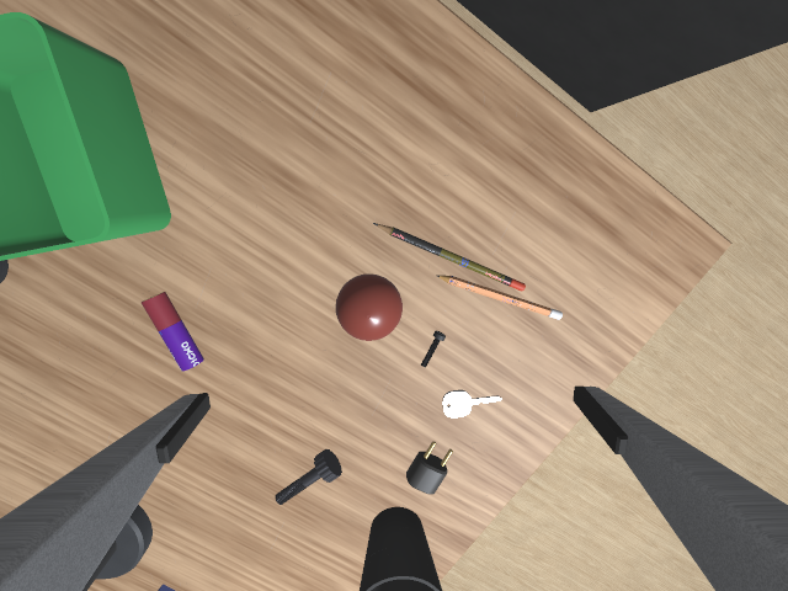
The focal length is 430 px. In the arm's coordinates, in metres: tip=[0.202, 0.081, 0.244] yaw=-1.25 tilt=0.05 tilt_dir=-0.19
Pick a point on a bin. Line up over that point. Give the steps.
Bin: pixel (51, 153)
Where the gripper would land: (381, 248)
Gap right in the picture: about -0.266 m
Gap up in the picture: about 0.083 m
Picture right, in the arm's axes = (cos(yaw), sin(yaw)) = (cos(-1.25), sin(-1.25)) = (0.315, -0.949)
Picture up, in the arm's axes = (-sin(yaw), cos(yaw)) = (0.949, 0.315)
Move = gap right * picture right + gap up * picture up = -0.266 * (0.315, -0.949) + 0.083 * (0.949, 0.315) = (-0.005, 0.279) m
Goal = tip + move = (0.202, 0.081) + (-0.005, 0.279) = (0.197, 0.360) m
Length of the move = sqrt((-0.005)^2 + 0.279^2) = 0.279 m
Lined up already (within 0.02 m)? 0.279 >= 0.02, so no
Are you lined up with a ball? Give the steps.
Ball: pixel (368, 307)
Where the gripper would land: (381, 248)
Gap right in the picture: about -0.011 m
Gap up in the picture: about -0.039 m
Picture right, in the arm's axes = (cos(yaw), sin(yaw)) = (cos(-1.25), sin(-1.25)) = (0.315, -0.949)
Picture up, in the arm's axes = (-sin(yaw), cos(yaw)) = (0.949, 0.315)
Move = gap right * picture right + gap up * picture up = -0.011 * (0.315, -0.949) + (-0.039) * (0.949, 0.315) = (-0.040, -0.002) m
Goal = tip + move = (0.202, 0.081) + (-0.040, -0.002) = (0.162, 0.079) m
Length of the move = sqrt((-0.040)^2 + (-0.002)^2) = 0.040 m
Lined up (within 0.02 m)? 0.040 >= 0.02, so no
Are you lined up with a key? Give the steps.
Key: pixel (463, 403)
Where the gripper would land: (381, 248)
Gap right in the picture: about 0.077 m
Gap up in the picture: about -0.153 m
Picture right, in the arm's axes = (cos(yaw), sin(yaw)) = (cos(-1.25), sin(-1.25)) = (0.315, -0.949)
Picture up, in the arm's axes = (-sin(yaw), cos(yaw)) = (0.949, 0.315)
Move = gap right * picture right + gap up * picture up = 0.077 * (0.315, -0.949) + (-0.153) * (0.949, 0.315) = (-0.121, -0.121) m
Goal = tip + move = (0.202, 0.081) + (-0.121, -0.121) = (0.081, -0.040) m
Length of the move = sqrt((-0.121)^2 + (-0.121)^2) = 0.171 m
Lined up (within 0.02 m)? 0.171 >= 0.02, so no
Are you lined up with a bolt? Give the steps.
Bolt: pixel (432, 347)
Where the gripper would land: (381, 248)
Gap right in the picture: about 0.045 m
Gap up in the picture: about -0.092 m
Picture right, in the arm's axes = (cos(yaw), sin(yaw)) = (cos(-1.25), sin(-1.25)) = (0.315, -0.949)
Picture up, in the arm's axes = (-sin(yaw), cos(yaw)) = (0.949, 0.315)
Move = gap right * picture right + gap up * picture up = 0.045 * (0.315, -0.949) + (-0.092) * (0.949, 0.315) = (-0.073, -0.072) m
Goal = tip + move = (0.202, 0.081) + (-0.073, -0.072) = (0.129, 0.009) m
Length of the move = sqrt((-0.073)^2 + (-0.072)^2) = 0.103 m
Lined up (within 0.02 m)? 0.103 >= 0.02, so no
